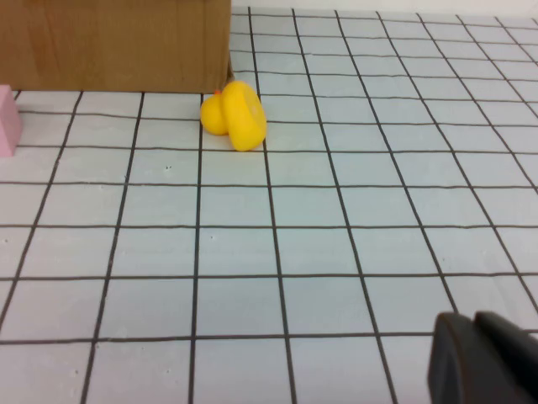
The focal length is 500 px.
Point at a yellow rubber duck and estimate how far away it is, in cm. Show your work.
Pixel: (232, 111)
Edges: (214, 94), (261, 142)
Size in the image = sqrt((261 - 214)^2 + (142 - 94)^2) = 67 px
Real size ≈ 4.9 cm
Depth = focal length * real size / size in the image = 500 * 4.9 / 67 = 36.6 cm
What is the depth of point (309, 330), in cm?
26.4
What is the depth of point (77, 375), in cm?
23.4
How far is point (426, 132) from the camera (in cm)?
40.7
